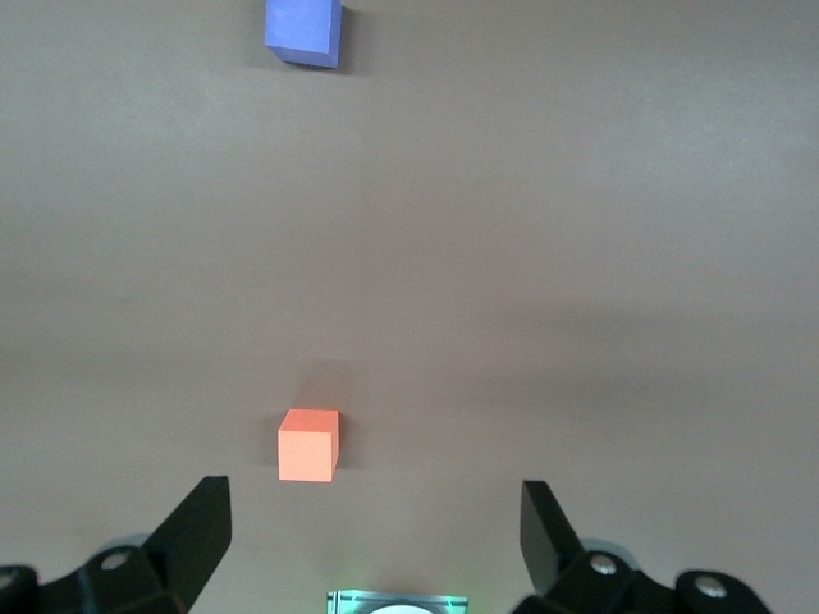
- hmm, the orange block at (309, 444)... left of my hand or right?
- Left
- I need to center on the purple block at (302, 27). Shift left or right?
- Left
- In the eye-in-hand camera, how far vertically is the purple block at (302, 27) from the gripper's approach line?
- Up 286 mm
